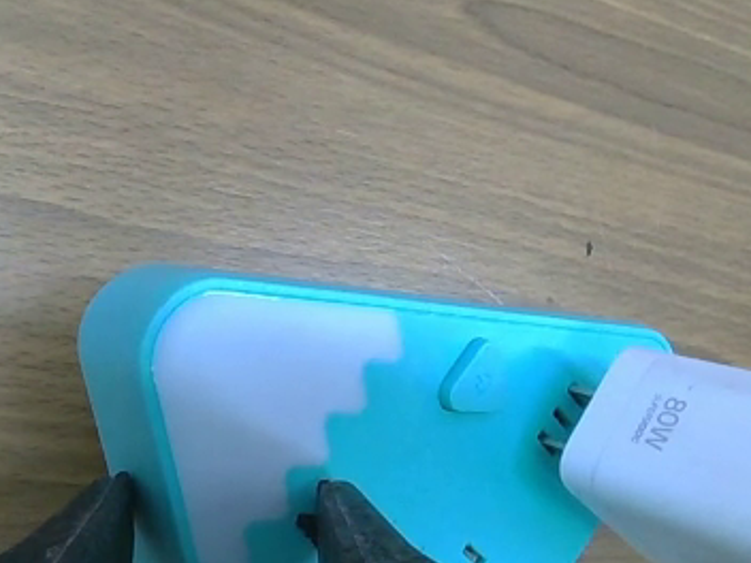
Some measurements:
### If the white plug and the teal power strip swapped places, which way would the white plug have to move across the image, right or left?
left

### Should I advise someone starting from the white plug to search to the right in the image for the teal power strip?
no

